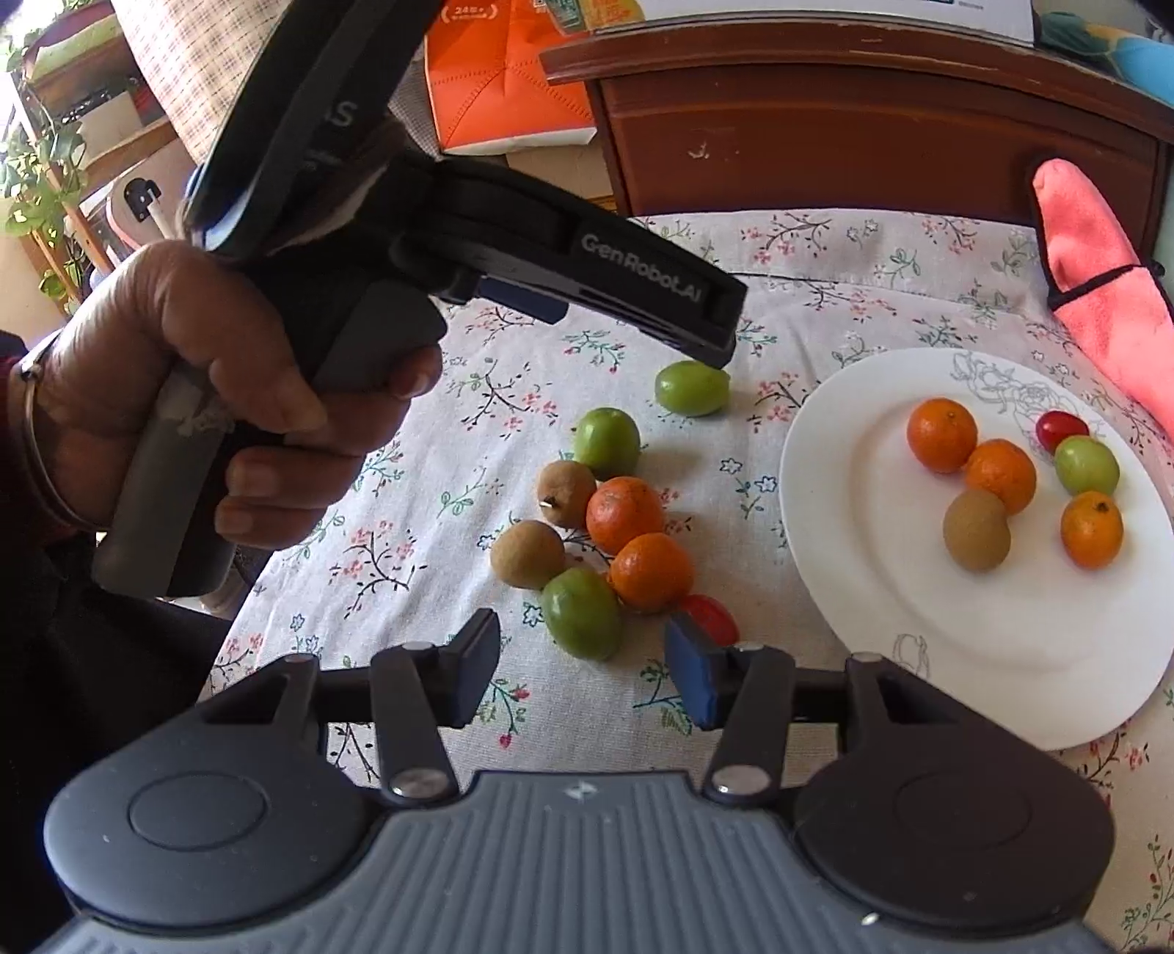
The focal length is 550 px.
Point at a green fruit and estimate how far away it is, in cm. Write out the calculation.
Location: (580, 607)
Edges: (560, 574), (606, 658)
Size in pixels = sqrt((606 - 560)**2 + (658 - 574)**2) = 96 px
Real size ~ 3.5 cm
Depth = focal length * real size / size in pixels = 550 * 3.5 / 96 = 20.1 cm
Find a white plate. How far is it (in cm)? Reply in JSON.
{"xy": [870, 551], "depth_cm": 19.0}
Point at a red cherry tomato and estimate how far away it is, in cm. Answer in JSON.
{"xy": [1045, 428], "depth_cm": 19.1}
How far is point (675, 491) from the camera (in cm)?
24.4
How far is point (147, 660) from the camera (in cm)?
23.6
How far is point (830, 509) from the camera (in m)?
0.20
